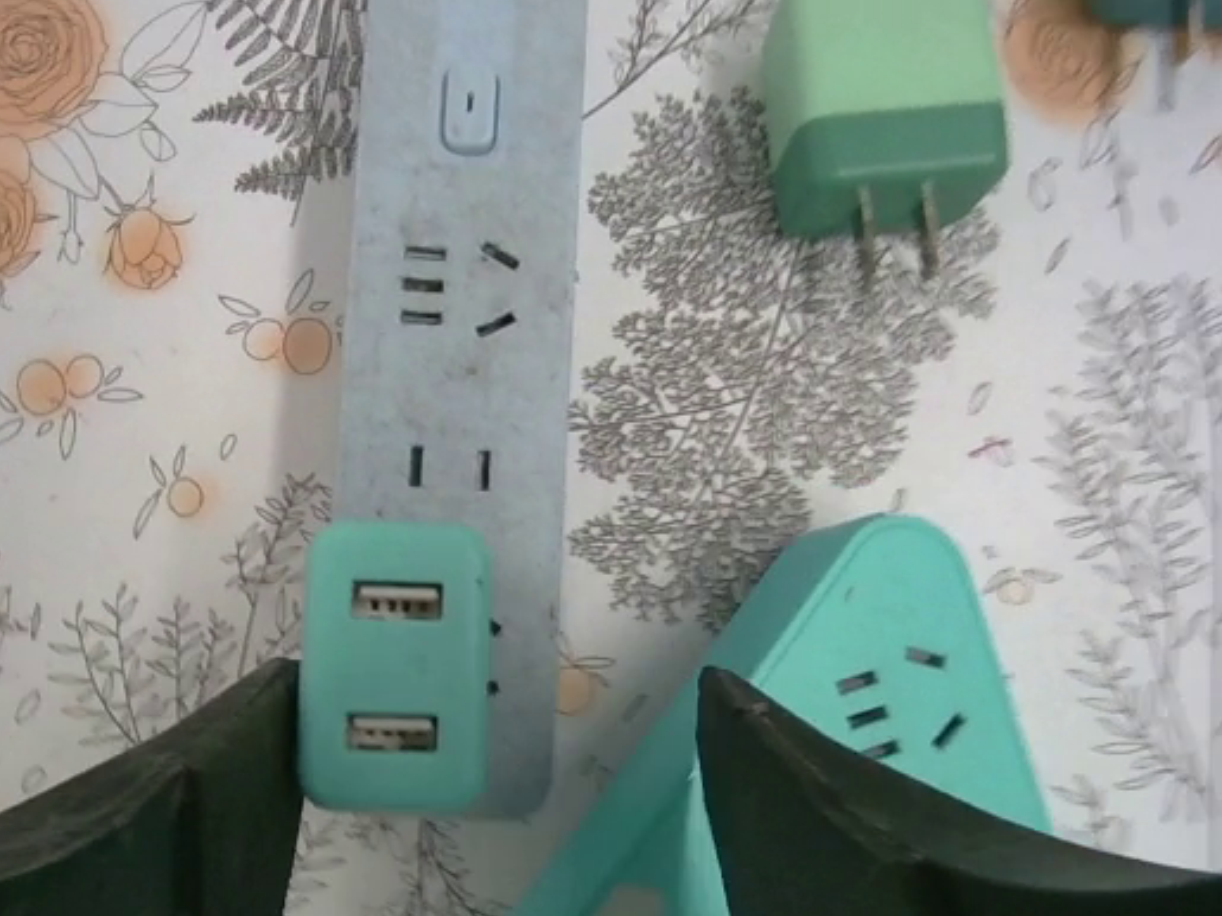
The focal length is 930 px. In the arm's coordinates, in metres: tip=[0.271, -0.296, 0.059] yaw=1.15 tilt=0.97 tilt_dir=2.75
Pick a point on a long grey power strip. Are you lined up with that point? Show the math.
Long grey power strip: at (468, 162)
Going straight down, the gripper lands at: (501, 683)
Error right in the picture: about -0.007 m
Error up in the picture: about 0.100 m
Picture right, in the arm's axes = (cos(yaw), sin(yaw)) = (cos(1.15), sin(1.15)) = (0.408, 0.913)
Picture up, in the arm's axes = (-sin(yaw), cos(yaw)) = (-0.913, 0.408)
Move = error right * picture right + error up * picture up = -0.007 * (0.408, 0.913) + 0.100 * (-0.913, 0.408) = (-0.094, 0.034) m
New position = tip + move = (0.271, -0.296) + (-0.094, 0.034) = (0.177, -0.262) m
Distance to move = sqrt((-0.094)^2 + 0.034^2) = 0.100 m
Lined up (within 0.02 m)? 0.100 >= 0.02, so no
